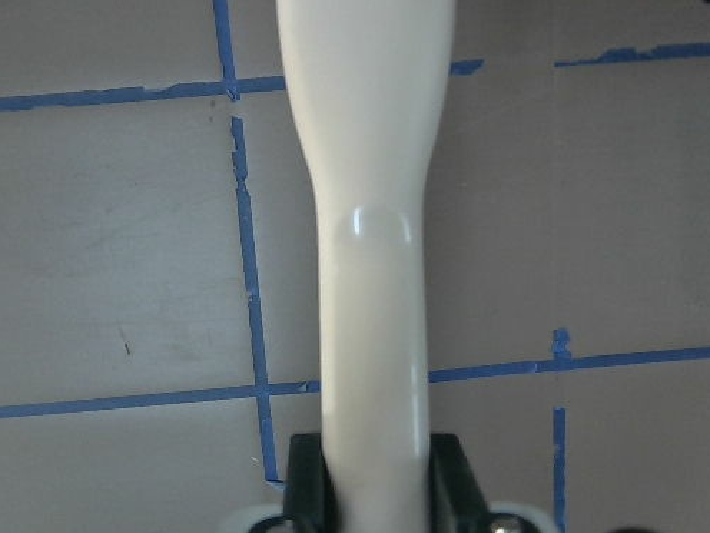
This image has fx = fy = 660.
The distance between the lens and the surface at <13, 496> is 54 centimetres.
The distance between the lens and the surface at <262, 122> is 48 centimetres.
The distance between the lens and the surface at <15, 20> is 45 centimetres.
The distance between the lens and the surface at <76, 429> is 53 centimetres.
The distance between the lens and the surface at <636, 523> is 59 centimetres.
